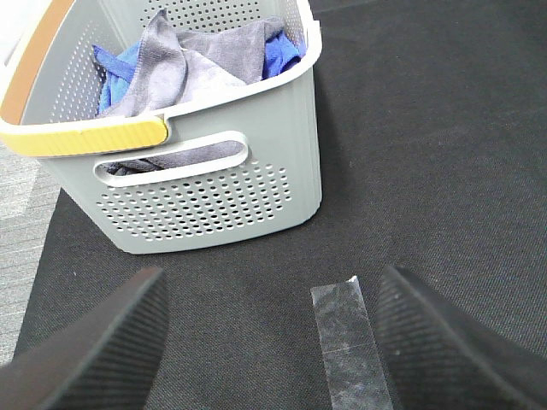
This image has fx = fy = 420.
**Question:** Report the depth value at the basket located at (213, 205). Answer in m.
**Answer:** About 0.387 m

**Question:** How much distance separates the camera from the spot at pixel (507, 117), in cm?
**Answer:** About 49.3 cm

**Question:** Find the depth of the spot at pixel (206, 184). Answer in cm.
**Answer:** About 36.3 cm

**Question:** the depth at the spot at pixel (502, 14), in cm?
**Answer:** About 61.9 cm

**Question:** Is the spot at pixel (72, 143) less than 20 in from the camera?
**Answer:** Yes

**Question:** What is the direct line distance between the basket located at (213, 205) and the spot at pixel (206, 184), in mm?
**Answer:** About 31 mm

